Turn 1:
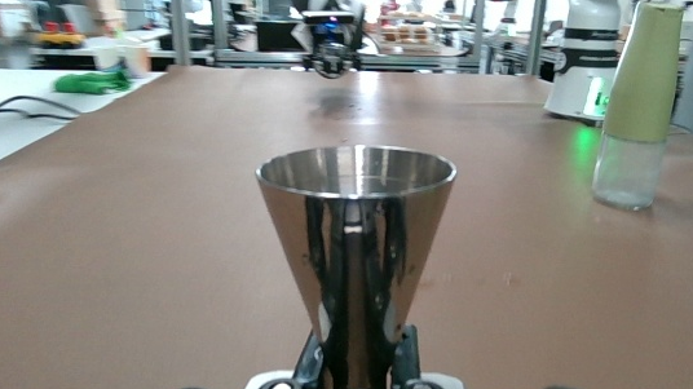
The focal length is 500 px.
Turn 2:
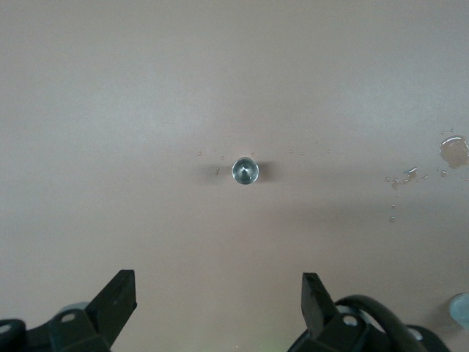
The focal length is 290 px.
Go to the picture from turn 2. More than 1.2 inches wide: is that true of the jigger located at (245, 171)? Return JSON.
{"estimate": true}
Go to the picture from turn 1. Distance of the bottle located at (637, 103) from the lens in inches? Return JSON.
{"estimate_in": 22.2}
